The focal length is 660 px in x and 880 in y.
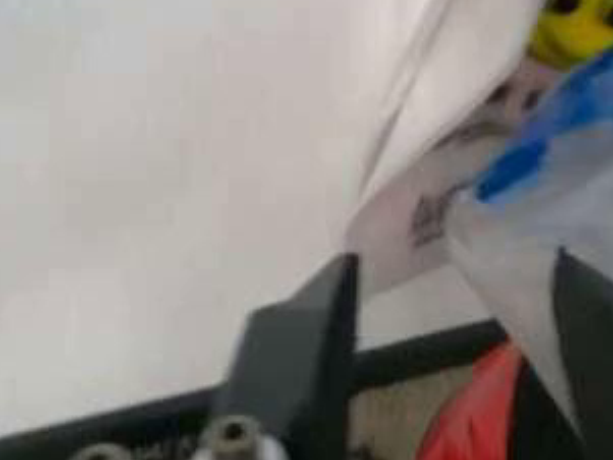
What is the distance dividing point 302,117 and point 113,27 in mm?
122

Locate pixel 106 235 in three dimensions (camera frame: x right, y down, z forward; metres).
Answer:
(-0.133, 0.004, 0.476)

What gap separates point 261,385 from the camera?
0.336 ft

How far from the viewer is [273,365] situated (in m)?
0.106

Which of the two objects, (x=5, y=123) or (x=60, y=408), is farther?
(x=60, y=408)

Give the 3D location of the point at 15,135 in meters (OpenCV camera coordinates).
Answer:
(-0.166, -0.040, 0.416)

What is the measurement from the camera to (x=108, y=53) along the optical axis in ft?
1.299

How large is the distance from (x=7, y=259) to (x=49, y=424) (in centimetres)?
16.5

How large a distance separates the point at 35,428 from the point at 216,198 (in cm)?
24.9

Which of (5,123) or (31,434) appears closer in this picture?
(5,123)

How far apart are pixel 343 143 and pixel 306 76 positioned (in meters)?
0.054

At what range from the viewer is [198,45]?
0.402 m

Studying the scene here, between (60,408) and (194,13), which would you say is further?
(60,408)

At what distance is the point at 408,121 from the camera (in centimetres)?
39.6

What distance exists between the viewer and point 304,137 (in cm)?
45.7

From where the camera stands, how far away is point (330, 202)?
500 mm

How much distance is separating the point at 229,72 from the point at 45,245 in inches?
6.27

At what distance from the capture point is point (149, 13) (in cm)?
38.6

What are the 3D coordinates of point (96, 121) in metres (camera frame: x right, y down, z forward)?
(-0.122, -0.048, 0.420)

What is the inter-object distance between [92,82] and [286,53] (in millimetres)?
111

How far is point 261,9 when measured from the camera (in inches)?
15.58
